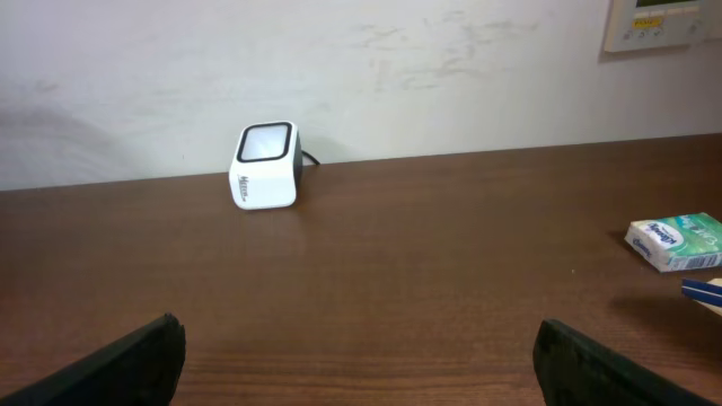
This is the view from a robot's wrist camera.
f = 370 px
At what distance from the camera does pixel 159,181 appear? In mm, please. 650 mm
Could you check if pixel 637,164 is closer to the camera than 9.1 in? no
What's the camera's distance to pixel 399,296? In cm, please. 34.3 cm
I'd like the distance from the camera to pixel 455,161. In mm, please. 590 mm
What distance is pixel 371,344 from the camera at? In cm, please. 29.8 cm
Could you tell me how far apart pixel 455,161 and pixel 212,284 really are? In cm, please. 40.1 cm
